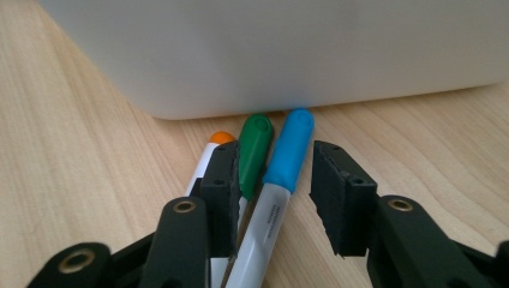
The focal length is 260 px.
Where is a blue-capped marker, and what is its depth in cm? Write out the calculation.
Location: (288, 157)
Edges: (259, 196), (287, 206)
Size in the image = √((287 − 259)² + (206 − 196)²) = 30 px
Physical size ≈ 1.4 cm
Depth = focal length × physical size ÷ size in the image = 260 × 1.4 ÷ 30 = 12.1 cm
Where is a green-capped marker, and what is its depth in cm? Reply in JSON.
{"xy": [256, 147], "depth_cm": 13.5}
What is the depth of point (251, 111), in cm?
14.4
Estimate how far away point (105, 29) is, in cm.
8.4
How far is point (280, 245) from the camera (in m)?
0.130
